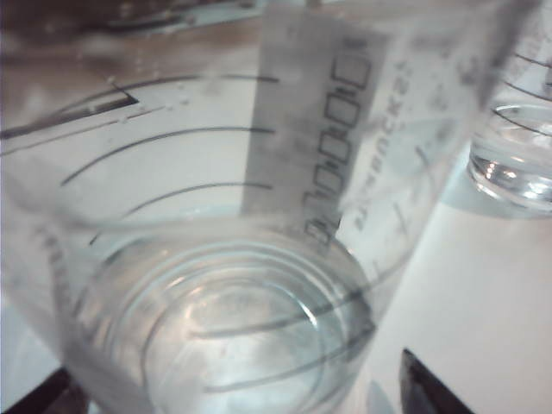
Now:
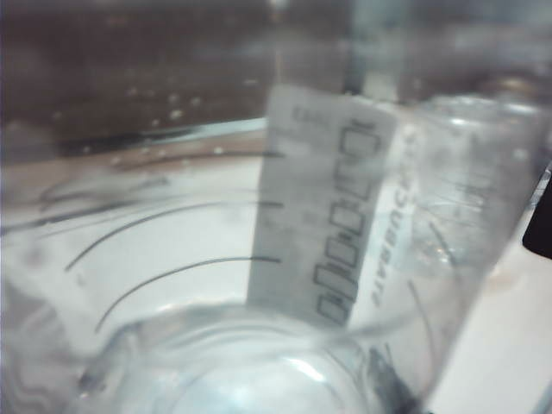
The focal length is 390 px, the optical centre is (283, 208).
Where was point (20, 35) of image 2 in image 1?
out of view
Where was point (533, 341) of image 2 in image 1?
out of view
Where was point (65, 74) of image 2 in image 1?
out of view
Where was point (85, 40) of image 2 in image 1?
out of view
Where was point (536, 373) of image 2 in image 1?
out of view
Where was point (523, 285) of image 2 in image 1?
out of view
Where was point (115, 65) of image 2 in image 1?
out of view
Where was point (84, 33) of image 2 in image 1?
out of view
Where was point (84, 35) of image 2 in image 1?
out of view
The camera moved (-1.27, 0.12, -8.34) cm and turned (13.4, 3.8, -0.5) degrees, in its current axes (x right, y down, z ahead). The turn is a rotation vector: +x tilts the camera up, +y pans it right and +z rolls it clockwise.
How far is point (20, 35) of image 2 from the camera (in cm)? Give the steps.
In image 1: out of view, so can't triangulate
Depth ≈ 33.6 cm
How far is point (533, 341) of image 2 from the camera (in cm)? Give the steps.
In image 1: out of view, so can't triangulate
Depth ≈ 22.3 cm
